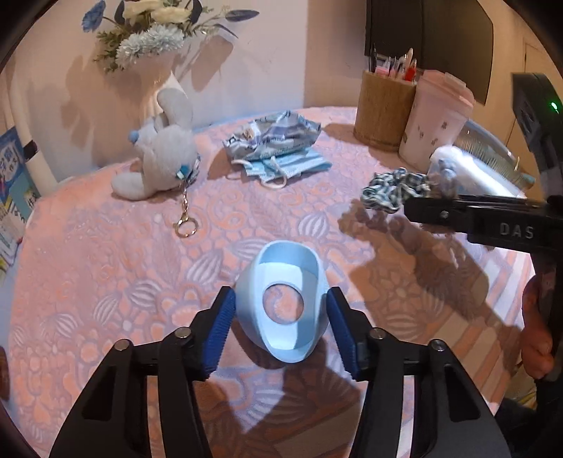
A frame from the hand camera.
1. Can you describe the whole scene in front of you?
You are looking over a table with a pink floral cloth, with a white roll-like object with a round hole standing near your black gripper fingers. Further back are a grey plush toy, a crumpled packet with a light blue item under it, a brown holder of pens and a pink lidded container. Another black gripper on the right is near a crumpled silvery item, and flowers stand against the pale wall.
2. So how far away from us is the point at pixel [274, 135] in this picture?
Its depth is about 22.3 centimeters.
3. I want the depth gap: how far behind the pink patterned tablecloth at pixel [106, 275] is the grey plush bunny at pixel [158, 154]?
by 3.2 centimeters
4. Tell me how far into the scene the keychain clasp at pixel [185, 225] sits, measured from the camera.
Estimated at 18.6 centimeters.
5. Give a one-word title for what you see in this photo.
Tabletop
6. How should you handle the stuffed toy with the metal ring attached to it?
Grip its soft body gently and keep the dangling ring from snagging on anything.
